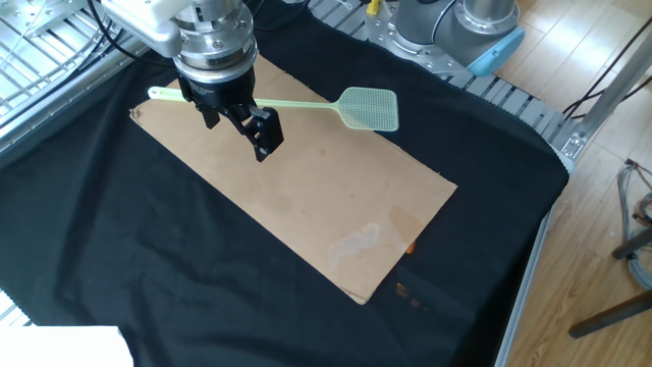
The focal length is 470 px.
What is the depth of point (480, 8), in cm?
79.8
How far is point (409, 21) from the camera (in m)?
0.960
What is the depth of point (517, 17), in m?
0.829
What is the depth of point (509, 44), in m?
0.847
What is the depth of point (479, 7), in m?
0.798
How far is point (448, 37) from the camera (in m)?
0.900
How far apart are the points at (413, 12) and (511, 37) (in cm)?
20.1
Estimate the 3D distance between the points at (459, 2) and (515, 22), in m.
0.106
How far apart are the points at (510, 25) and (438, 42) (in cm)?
14.6
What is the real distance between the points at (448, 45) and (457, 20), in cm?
6.2
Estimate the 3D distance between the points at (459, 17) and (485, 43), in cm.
6.5
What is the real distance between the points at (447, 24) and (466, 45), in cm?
5.7
